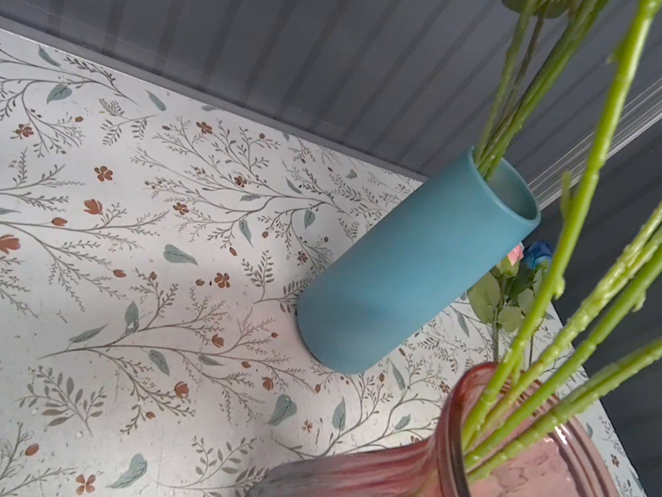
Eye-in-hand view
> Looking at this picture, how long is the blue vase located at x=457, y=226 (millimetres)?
I'd put the blue vase located at x=457, y=226 at 221 mm.
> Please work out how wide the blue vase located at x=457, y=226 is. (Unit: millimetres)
Just about 81 mm.
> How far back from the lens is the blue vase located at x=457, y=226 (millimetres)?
Around 300 mm.
